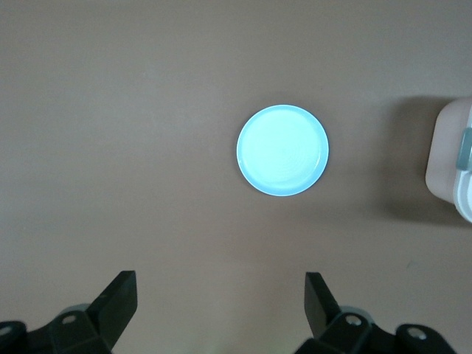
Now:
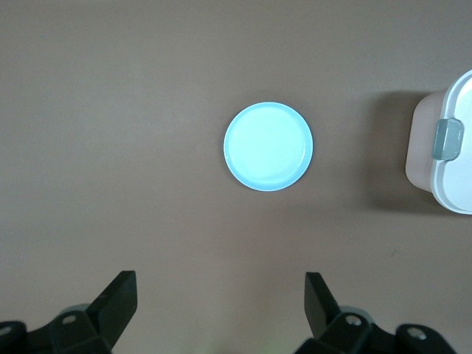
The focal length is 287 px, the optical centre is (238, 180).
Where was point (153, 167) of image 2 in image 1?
[165, 168]
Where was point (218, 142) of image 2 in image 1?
[231, 145]
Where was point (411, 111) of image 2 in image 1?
[434, 117]
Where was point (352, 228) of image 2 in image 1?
[367, 236]
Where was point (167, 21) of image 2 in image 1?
[183, 20]
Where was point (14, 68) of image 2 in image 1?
[31, 66]
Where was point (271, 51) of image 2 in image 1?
[288, 53]
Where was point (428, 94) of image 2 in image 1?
[453, 99]
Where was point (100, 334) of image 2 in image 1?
on the gripper
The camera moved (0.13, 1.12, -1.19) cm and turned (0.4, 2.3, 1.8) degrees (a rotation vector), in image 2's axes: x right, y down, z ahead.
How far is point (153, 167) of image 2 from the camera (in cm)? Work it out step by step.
Match in image 1: (165, 168)
Lens distortion: small
Corrected for the turn = (165, 168) rotated by (-0.4, -2.3, -1.8) degrees = (152, 172)
Disparity in y = 172 - 167 = 5 px, too small to triangulate
Estimated depth ≈ 63.3 cm
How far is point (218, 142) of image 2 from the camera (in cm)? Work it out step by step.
Match in image 1: (231, 145)
Lens distortion: small
Corrected for the turn = (231, 145) rotated by (-0.4, -2.3, -1.8) degrees = (218, 147)
Disparity in y = 147 - 142 = 5 px, too small to triangulate
Estimated depth ≈ 62.0 cm
